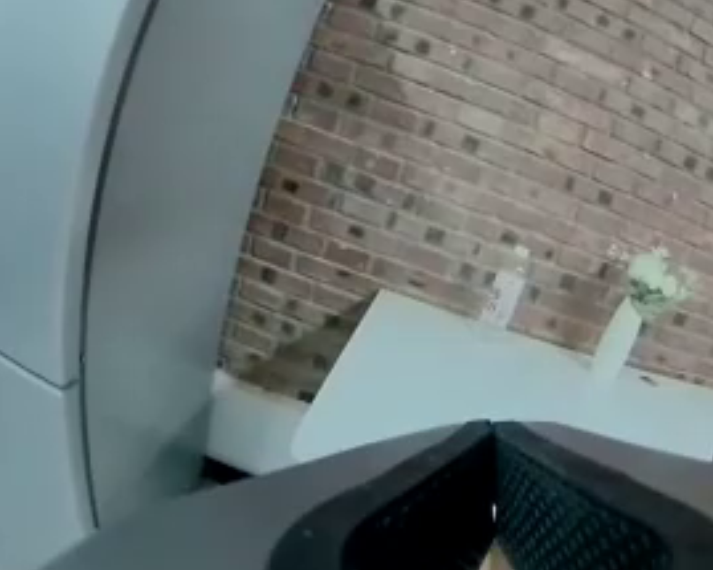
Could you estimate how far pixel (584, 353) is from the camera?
About 92.2cm from the camera.

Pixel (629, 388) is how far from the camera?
78.5cm or so.

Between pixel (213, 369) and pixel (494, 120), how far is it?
Somewhere around 92.6cm.

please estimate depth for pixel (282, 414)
Roughly 110.9cm from the viewpoint.

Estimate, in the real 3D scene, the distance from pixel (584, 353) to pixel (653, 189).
Estimated: 46.7cm.

